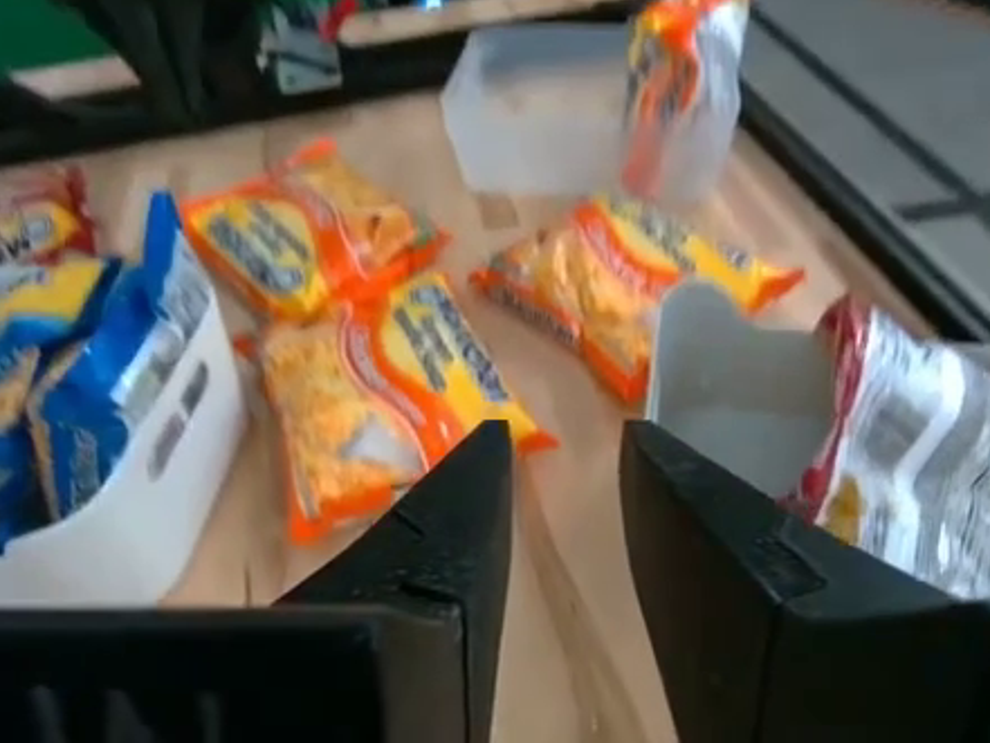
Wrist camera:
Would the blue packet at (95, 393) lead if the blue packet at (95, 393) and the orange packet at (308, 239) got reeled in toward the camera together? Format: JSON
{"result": "yes"}
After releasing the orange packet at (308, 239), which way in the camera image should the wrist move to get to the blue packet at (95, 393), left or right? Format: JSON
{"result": "left"}
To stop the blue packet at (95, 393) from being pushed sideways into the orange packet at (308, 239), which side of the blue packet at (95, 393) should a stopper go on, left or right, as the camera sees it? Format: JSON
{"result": "right"}
